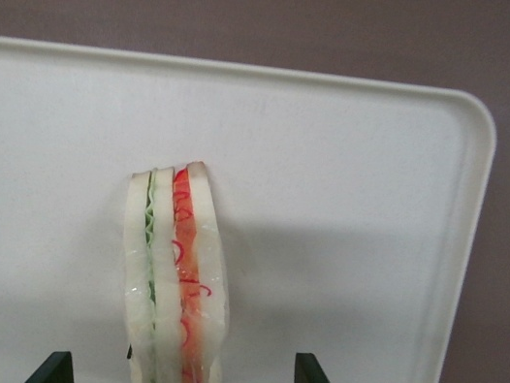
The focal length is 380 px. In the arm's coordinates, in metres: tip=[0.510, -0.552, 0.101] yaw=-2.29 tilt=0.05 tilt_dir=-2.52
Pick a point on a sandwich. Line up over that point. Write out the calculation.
Sandwich: pixel (175, 310)
Going straight down, the gripper lands at: (187, 342)
Gap right in the image ~ -0.005 m
Gap up in the image ~ 0.014 m
Image right, in the arm's axes = (cos(yaw), sin(yaw)) = (cos(-2.29), sin(-2.29)) = (-0.659, -0.752)
Image up, in the arm's axes = (-sin(yaw), cos(yaw)) = (0.752, -0.659)
Move = gap right * image right + gap up * image up = -0.005 * (-0.659, -0.752) + 0.014 * (0.752, -0.659) = (0.014, -0.005) m
New position = tip + move = (0.510, -0.552) + (0.014, -0.005) = (0.524, -0.557) m
Distance to move = sqrt(0.014**2 + (-0.005)**2) = 0.015 m
Lined up before the move (within 0.02 m)? 0.015 < 0.02, so yes
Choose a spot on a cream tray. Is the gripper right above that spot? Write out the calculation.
Cream tray: pixel (19, 194)
Going straight down, the gripper lands at: (187, 342)
Gap right in the image ~ -0.105 m
Gap up in the image ~ 0.066 m
Image right, in the arm's axes = (cos(yaw), sin(yaw)) = (cos(-2.29), sin(-2.29)) = (-0.659, -0.752)
Image up, in the arm's axes = (-sin(yaw), cos(yaw)) = (0.752, -0.659)
Move = gap right * image right + gap up * image up = -0.105 * (-0.659, -0.752) + 0.066 * (0.752, -0.659) = (0.119, 0.035) m
New position = tip + move = (0.510, -0.552) + (0.119, 0.035) = (0.629, -0.517) m
Distance to move = sqrt(0.119**2 + 0.035**2) = 0.124 m
Lined up (within 0.02 m)? 0.124 >= 0.02, so no
